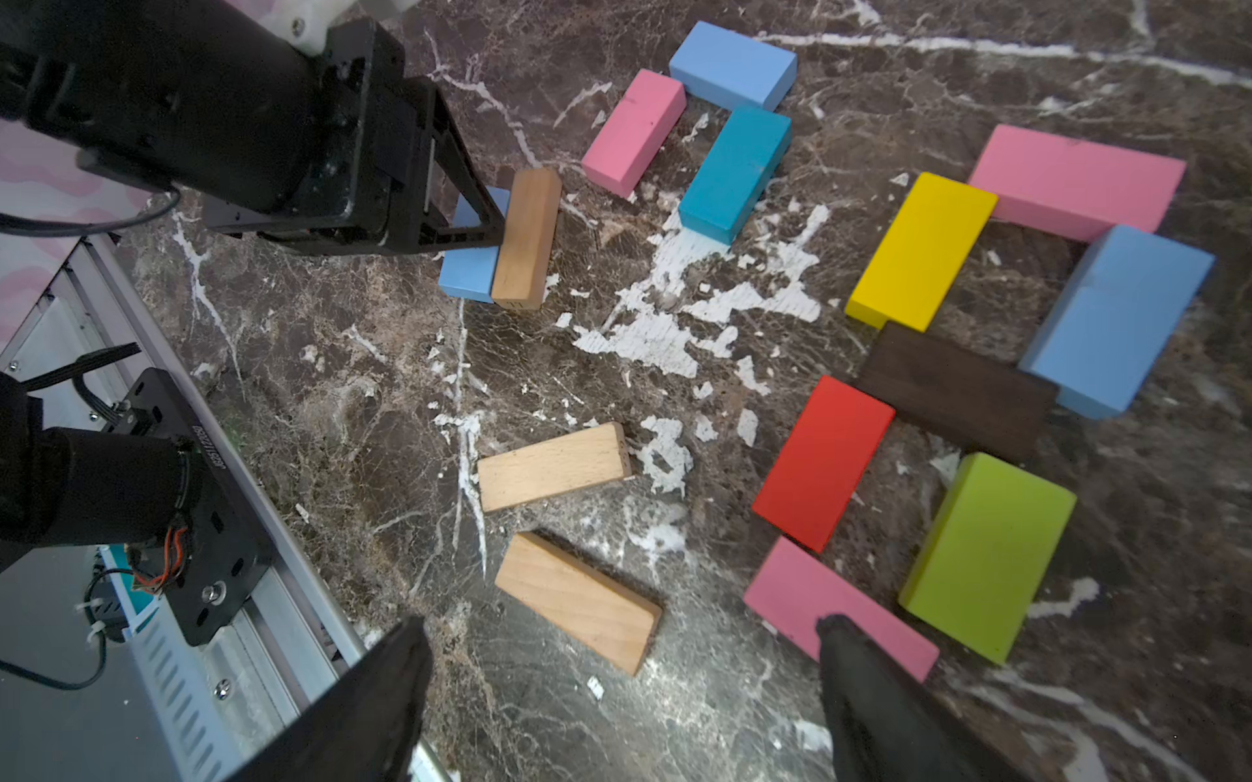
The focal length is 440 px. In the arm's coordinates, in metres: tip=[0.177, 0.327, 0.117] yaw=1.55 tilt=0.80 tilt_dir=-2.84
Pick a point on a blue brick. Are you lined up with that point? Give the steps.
Blue brick: at (735, 64)
Spot straight below the gripper: (698, 588)
Error right in the picture: about 0.032 m
Error up in the picture: about 0.238 m
Picture right, in the arm's axes = (cos(yaw), sin(yaw)) = (cos(1.55), sin(1.55)) = (0.021, 1.000)
Picture up, in the arm's axes = (-sin(yaw), cos(yaw)) = (-1.000, 0.021)
Move = error right * picture right + error up * picture up = 0.032 * (0.021, 1.000) + 0.238 * (-1.000, 0.021) = (-0.237, 0.037) m
Goal = tip + move = (0.177, 0.327) + (-0.237, 0.037) = (-0.060, 0.364) m
Distance to move = sqrt((-0.237)^2 + 0.037^2) = 0.240 m
Lined up (within 0.02 m)? 0.240 >= 0.02, so no
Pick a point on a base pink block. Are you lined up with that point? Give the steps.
Base pink block: at (813, 589)
Spot straight below the gripper: (698, 588)
Error right in the picture: about 0.045 m
Error up in the picture: about 0.003 m
Picture right, in the arm's axes = (cos(yaw), sin(yaw)) = (cos(1.55), sin(1.55)) = (0.021, 1.000)
Picture up, in the arm's axes = (-sin(yaw), cos(yaw)) = (-1.000, 0.021)
Move = error right * picture right + error up * picture up = 0.045 * (0.021, 1.000) + 0.003 * (-1.000, 0.021) = (-0.002, 0.045) m
Goal = tip + move = (0.177, 0.327) + (-0.002, 0.045) = (0.175, 0.372) m
Distance to move = sqrt((-0.002)^2 + 0.045^2) = 0.045 m
Lined up (within 0.02 m)? 0.045 >= 0.02, so no
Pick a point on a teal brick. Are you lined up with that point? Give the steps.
Teal brick: at (735, 172)
Spot straight below the gripper: (698, 588)
Error right in the picture: about 0.028 m
Error up in the picture: about 0.179 m
Picture right, in the arm's axes = (cos(yaw), sin(yaw)) = (cos(1.55), sin(1.55)) = (0.021, 1.000)
Picture up, in the arm's axes = (-sin(yaw), cos(yaw)) = (-1.000, 0.021)
Move = error right * picture right + error up * picture up = 0.028 * (0.021, 1.000) + 0.179 * (-1.000, 0.021) = (-0.178, 0.032) m
Goal = tip + move = (0.177, 0.327) + (-0.178, 0.032) = (-0.001, 0.359) m
Distance to move = sqrt((-0.178)^2 + 0.032^2) = 0.181 m
Lined up (within 0.02 m)? 0.181 >= 0.02, so no
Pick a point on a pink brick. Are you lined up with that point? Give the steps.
Pink brick: at (633, 132)
Spot straight below the gripper: (698, 588)
Error right in the picture: about -0.022 m
Error up in the picture: about 0.214 m
Picture right, in the arm's axes = (cos(yaw), sin(yaw)) = (cos(1.55), sin(1.55)) = (0.021, 1.000)
Picture up, in the arm's axes = (-sin(yaw), cos(yaw)) = (-1.000, 0.021)
Move = error right * picture right + error up * picture up = -0.022 * (0.021, 1.000) + 0.214 * (-1.000, 0.021) = (-0.214, -0.018) m
Goal = tip + move = (0.177, 0.327) + (-0.214, -0.018) = (-0.037, 0.309) m
Distance to move = sqrt((-0.214)^2 + (-0.018)^2) = 0.215 m
Lined up (within 0.02 m)? 0.215 >= 0.02, so no
